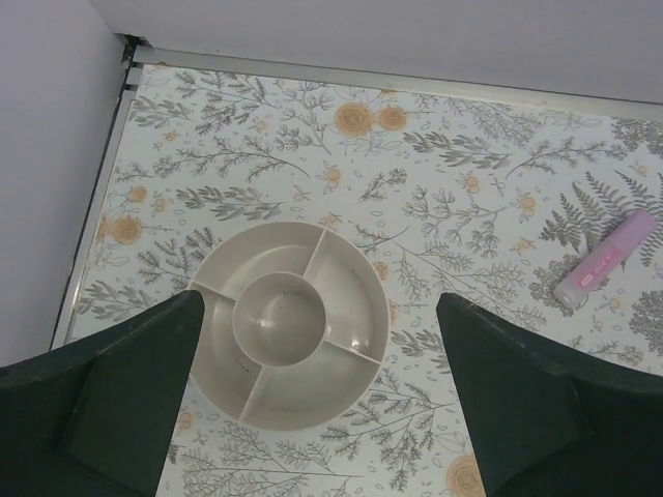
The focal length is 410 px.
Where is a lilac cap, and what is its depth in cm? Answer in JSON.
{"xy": [638, 225], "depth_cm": 37.5}
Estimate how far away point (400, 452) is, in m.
0.351
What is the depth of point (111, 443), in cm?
8.8
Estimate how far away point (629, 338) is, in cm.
36.8
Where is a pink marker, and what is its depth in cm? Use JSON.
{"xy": [587, 274], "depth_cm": 36.6}
